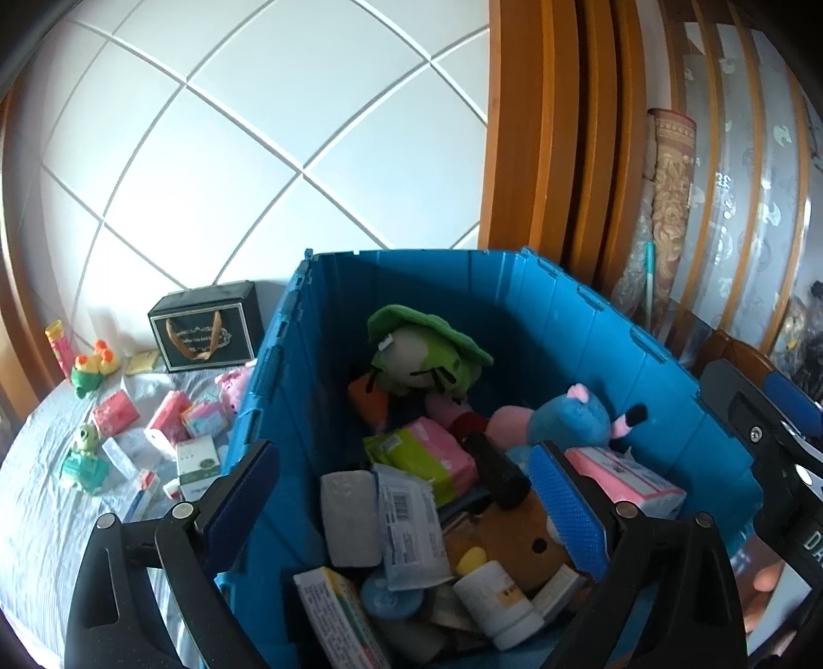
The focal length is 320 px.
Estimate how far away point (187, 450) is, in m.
0.422
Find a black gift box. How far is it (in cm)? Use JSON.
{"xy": [212, 326], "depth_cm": 62.4}
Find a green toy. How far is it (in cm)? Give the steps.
Pixel: (421, 351)
Opposite edges: (377, 349), (487, 353)
Span in the image = sqrt((487 - 377)^2 + (353 - 349)^2) = 110 px
Actual span ≈ 15.7 cm
Depth = focal length * actual span / span in the image = 320 * 15.7 / 110 = 45.7 cm
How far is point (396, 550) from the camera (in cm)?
21.8
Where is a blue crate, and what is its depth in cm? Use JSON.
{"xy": [550, 333], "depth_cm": 46.0}
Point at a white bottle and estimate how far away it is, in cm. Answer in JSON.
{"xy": [487, 591], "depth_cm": 18.6}
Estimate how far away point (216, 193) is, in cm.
57.9
